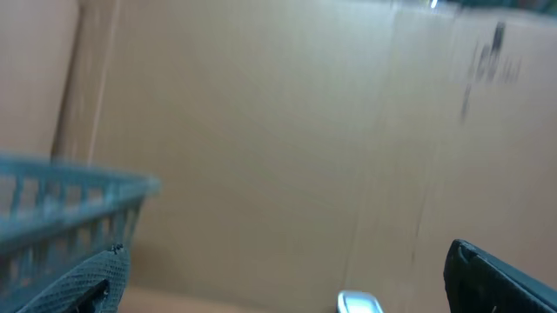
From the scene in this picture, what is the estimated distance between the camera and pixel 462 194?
0.63 meters

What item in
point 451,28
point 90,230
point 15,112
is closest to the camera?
point 90,230

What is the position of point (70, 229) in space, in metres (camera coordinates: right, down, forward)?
(-0.187, 0.064, 0.248)

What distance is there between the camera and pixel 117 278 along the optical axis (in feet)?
0.29

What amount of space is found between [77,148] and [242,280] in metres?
0.50

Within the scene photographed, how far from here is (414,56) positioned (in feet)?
2.06

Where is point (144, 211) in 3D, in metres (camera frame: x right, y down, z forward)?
(-0.317, 0.127, 0.658)

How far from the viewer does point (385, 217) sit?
638mm

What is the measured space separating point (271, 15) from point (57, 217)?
575mm

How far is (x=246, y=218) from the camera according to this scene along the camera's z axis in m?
0.65

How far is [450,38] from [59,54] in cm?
86.8

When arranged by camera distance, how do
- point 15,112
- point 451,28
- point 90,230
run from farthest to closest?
point 451,28, point 15,112, point 90,230

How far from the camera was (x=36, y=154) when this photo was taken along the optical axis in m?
0.62

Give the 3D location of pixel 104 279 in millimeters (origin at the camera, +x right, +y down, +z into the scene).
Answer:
(-52, 36, 82)

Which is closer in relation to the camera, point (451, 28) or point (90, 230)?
point (90, 230)

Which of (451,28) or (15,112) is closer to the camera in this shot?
(15,112)

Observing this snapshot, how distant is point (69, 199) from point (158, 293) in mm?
295

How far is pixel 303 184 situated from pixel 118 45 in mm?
536

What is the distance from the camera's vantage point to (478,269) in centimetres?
8.0

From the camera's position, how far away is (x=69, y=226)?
246 mm

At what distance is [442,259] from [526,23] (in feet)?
1.83

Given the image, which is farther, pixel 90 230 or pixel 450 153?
pixel 450 153

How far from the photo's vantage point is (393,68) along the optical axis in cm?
63.0
